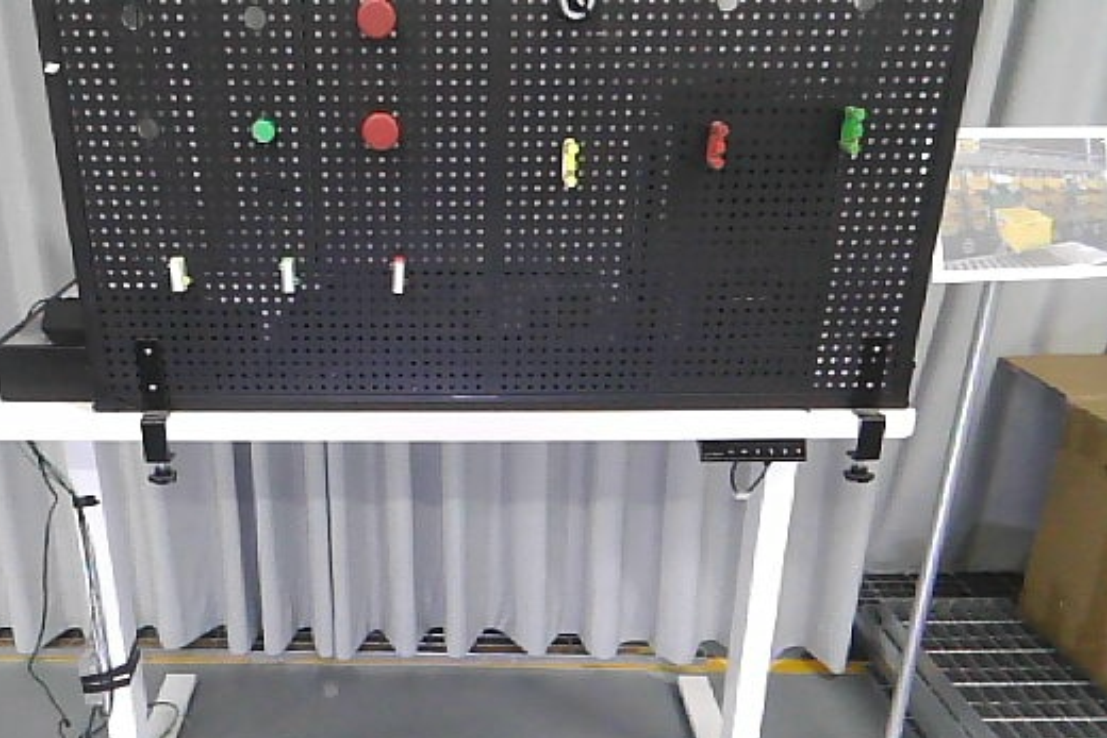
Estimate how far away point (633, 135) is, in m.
1.142
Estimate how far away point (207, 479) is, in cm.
212.1
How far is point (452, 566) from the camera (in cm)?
214.2
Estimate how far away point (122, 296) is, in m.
1.223
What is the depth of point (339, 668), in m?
2.196
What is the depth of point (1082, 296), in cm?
199.7
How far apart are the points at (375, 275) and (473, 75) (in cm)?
24.0
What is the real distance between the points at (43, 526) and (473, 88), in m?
1.475
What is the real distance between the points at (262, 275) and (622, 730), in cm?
124.5
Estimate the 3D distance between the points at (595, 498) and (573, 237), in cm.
94.1
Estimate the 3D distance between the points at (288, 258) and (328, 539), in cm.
97.5
